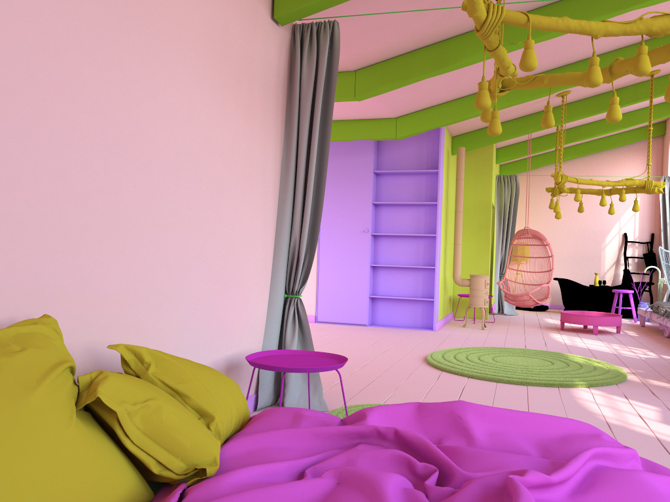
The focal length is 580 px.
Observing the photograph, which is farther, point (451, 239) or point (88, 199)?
point (451, 239)

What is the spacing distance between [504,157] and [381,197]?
3628mm

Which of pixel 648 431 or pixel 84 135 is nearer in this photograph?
pixel 84 135

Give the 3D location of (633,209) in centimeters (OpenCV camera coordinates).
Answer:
(436, -71, 849)

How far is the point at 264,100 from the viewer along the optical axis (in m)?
3.90

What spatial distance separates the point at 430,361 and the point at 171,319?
11.2 ft

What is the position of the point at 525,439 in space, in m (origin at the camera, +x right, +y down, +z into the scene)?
(0.72, 0.69, 2.20)

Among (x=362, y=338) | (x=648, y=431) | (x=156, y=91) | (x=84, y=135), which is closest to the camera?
(x=84, y=135)

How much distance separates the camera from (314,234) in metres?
4.24

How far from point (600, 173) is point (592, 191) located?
13.0 feet

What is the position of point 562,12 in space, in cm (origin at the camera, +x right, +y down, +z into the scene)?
(206, -223, 527)

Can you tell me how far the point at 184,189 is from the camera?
3.01 m

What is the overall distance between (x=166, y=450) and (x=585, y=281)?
12.6 meters

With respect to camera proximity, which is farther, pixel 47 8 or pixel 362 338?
pixel 362 338

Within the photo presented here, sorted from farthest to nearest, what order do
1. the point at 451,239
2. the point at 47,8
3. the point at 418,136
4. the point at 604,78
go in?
the point at 451,239 > the point at 418,136 > the point at 604,78 > the point at 47,8

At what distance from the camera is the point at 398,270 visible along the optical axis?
347 inches

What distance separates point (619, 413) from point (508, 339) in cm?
369

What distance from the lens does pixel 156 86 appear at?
2760 millimetres

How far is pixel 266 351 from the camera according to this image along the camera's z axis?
11.8 ft

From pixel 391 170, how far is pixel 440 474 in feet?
23.3

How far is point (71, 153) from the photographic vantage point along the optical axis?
226cm

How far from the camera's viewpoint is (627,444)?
3423 mm

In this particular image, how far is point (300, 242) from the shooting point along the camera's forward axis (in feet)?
13.7
